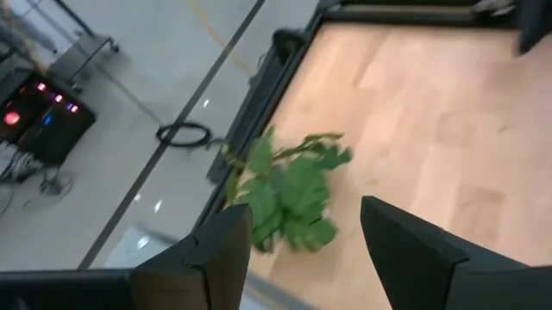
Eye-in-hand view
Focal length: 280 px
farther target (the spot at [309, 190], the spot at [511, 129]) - The spot at [511, 129]
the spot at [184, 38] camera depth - 230.0 centimeters
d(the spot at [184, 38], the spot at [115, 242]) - 166.0 centimeters
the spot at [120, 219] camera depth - 156.4 centimeters
